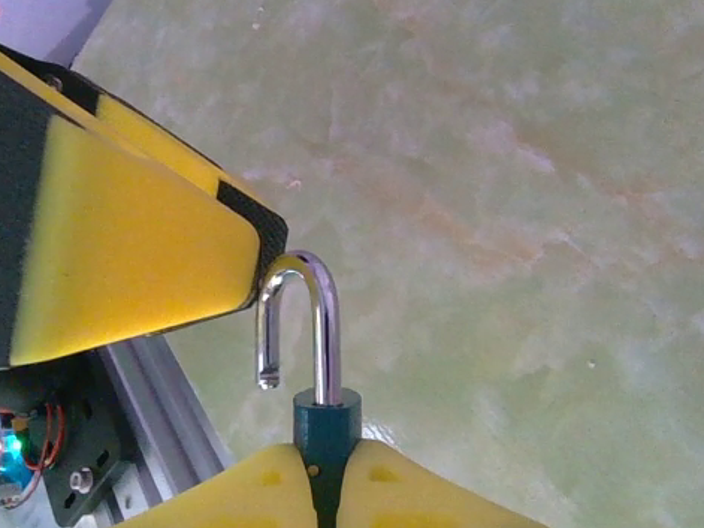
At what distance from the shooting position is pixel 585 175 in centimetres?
21.9

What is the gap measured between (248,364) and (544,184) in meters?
0.159

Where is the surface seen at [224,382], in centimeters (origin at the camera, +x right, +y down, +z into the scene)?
(-6.4, 5.9, 29.1)

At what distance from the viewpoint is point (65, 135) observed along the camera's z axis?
75mm

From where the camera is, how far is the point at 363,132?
28.2 cm

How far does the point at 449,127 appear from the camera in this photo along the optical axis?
0.839ft

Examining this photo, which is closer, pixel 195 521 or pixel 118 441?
pixel 195 521

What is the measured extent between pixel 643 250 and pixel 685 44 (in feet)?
0.251

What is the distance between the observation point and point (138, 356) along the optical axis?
0.339 metres

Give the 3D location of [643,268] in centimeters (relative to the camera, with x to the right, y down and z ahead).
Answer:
(9.7, 0.1, 20.0)

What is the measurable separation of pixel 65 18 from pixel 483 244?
498mm

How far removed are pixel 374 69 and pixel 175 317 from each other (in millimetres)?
226

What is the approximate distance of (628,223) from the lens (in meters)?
0.206

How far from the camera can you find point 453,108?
257 millimetres

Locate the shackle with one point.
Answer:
[307, 301]

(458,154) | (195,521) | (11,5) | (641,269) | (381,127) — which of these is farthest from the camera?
(11,5)

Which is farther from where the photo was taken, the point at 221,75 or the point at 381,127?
the point at 221,75

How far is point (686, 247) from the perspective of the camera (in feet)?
0.640
